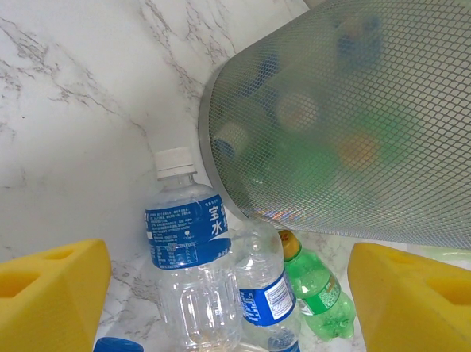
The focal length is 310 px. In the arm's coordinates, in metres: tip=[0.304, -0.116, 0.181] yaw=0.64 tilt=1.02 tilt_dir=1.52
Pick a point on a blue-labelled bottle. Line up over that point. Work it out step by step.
Blue-labelled bottle: at (187, 237)
Where the gripper would land: (52, 236)
Offset right in the image ≈ 0.072 m
Offset up in the image ≈ 0.000 m
Image right, in the arm's axes = (cos(yaw), sin(yaw)) = (cos(0.64), sin(0.64)) = (0.802, 0.597)
Image up, in the arm's axes = (-sin(yaw), cos(yaw)) = (-0.597, 0.802)
Move = offset right * image right + offset up * image up = 0.072 * (0.802, 0.597) + 0.000 * (-0.597, 0.802) = (0.058, 0.043) m
Target = tip + move = (0.304, -0.116) + (0.058, 0.043) = (0.362, -0.073) m
Distance to move = sqrt(0.058^2 + 0.043^2) = 0.072 m
Lined up before moving (within 0.02 m)? 0.072 >= 0.02, so no
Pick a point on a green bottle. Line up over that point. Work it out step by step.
Green bottle: at (316, 292)
Where the gripper would land: (52, 236)
Offset right in the image ≈ 0.251 m
Offset up in the image ≈ -0.063 m
Image right, in the arm's axes = (cos(yaw), sin(yaw)) = (cos(0.64), sin(0.64)) = (0.802, 0.597)
Image up, in the arm's axes = (-sin(yaw), cos(yaw)) = (-0.597, 0.802)
Move = offset right * image right + offset up * image up = 0.251 * (0.802, 0.597) + (-0.063) * (-0.597, 0.802) = (0.239, 0.099) m
Target = tip + move = (0.304, -0.116) + (0.239, 0.099) = (0.543, -0.017) m
Distance to move = sqrt(0.239^2 + 0.099^2) = 0.259 m
Lined up before moving (within 0.02 m)? 0.259 >= 0.02, so no
